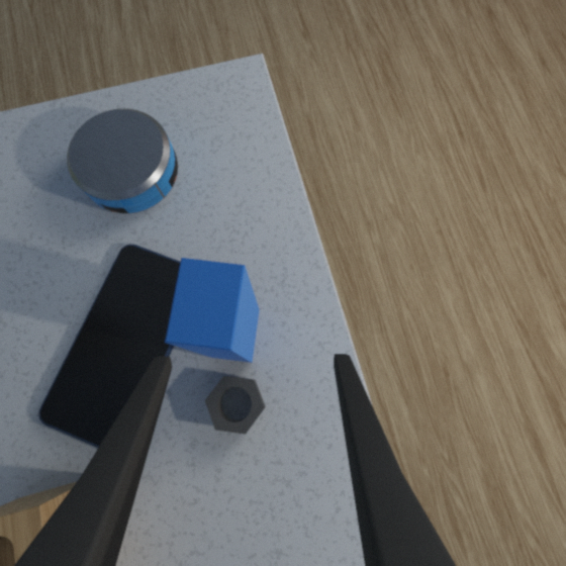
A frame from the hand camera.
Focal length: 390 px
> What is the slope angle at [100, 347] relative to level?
0°
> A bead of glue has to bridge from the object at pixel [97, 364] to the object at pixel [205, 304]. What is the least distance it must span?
2.1 cm
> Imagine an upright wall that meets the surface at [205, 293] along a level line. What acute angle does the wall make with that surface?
90°
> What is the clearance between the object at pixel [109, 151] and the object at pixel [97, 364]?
2.9 cm
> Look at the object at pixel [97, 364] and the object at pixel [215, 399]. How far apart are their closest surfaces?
4.3 cm
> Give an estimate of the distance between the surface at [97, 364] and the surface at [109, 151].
17.2 cm
